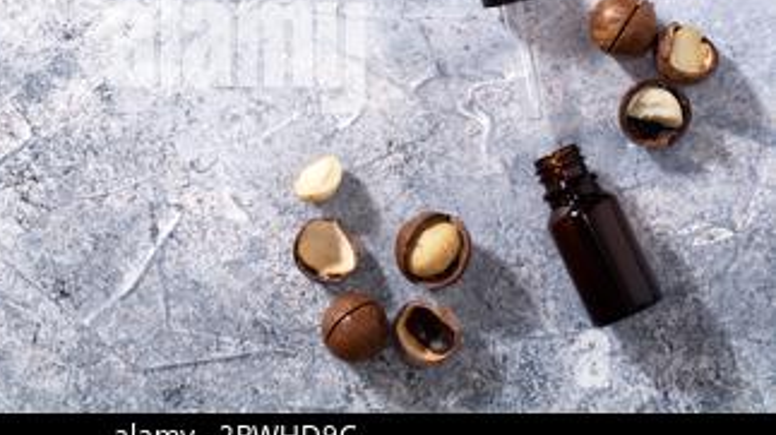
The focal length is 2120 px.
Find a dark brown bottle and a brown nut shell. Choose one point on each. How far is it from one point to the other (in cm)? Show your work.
Dark brown bottle: pixel (594, 239), depth ≈ 68.9 cm
Brown nut shell: pixel (424, 231), depth ≈ 69.9 cm
Difference across the image ≈ 5.4 cm
Depth difference = 69.9 - 68.9 = 1.0 cm
Distance = sqrt(difference across the image^2 + depth difference^2) = sqrt(5.4^2 + 1.0^2) = 5.5 cm
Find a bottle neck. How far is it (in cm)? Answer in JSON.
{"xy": [565, 176], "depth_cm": 69.2}
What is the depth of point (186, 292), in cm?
71.4
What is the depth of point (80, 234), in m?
0.717
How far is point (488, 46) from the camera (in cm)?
71.2
